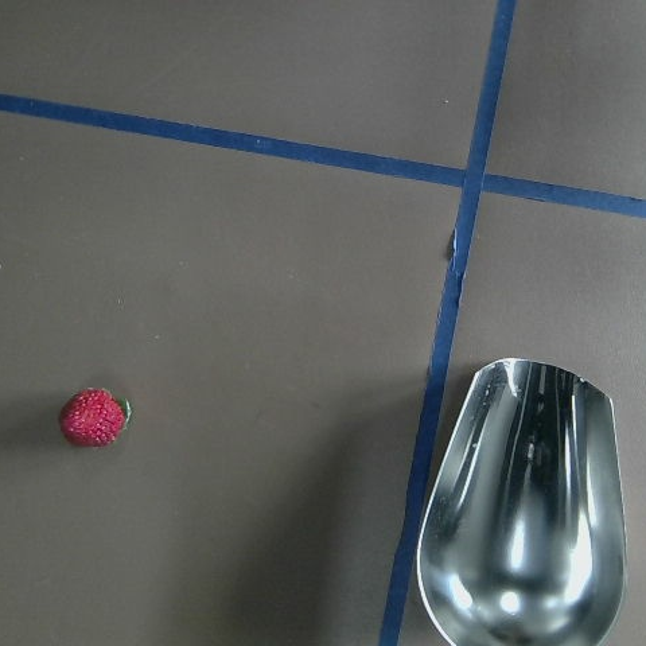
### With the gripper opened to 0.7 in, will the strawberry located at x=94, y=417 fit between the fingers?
No.

